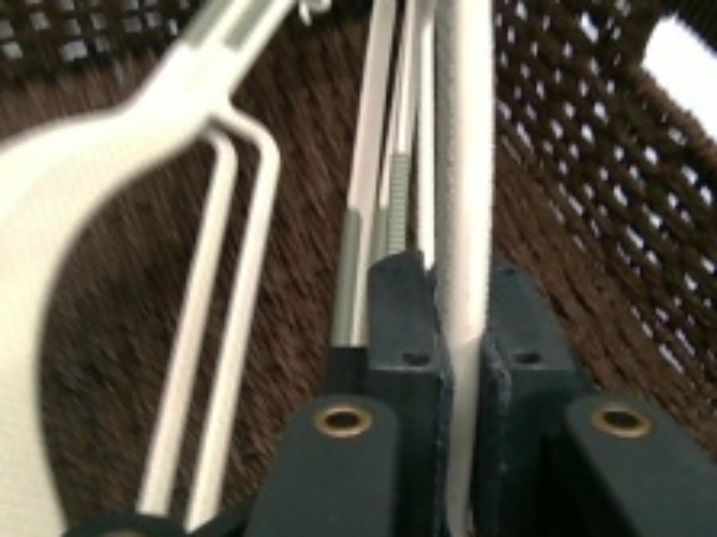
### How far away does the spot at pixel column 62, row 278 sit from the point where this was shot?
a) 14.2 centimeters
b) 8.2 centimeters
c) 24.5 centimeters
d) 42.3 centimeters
c)

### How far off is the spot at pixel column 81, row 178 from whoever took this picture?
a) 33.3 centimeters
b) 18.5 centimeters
b)

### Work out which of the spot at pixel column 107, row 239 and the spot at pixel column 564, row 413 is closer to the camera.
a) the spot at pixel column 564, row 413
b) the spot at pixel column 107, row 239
a)

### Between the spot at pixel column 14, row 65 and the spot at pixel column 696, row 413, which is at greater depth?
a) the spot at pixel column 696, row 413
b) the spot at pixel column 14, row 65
b)

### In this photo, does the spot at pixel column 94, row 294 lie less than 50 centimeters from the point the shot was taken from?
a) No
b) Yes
b)

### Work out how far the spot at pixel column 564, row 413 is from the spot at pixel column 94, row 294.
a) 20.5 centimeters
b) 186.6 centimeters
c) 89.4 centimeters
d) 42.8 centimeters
a)

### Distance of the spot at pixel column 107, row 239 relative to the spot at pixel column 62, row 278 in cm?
2.1 centimeters

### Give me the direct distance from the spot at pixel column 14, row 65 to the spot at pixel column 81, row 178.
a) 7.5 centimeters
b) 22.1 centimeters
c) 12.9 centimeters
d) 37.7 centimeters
c)

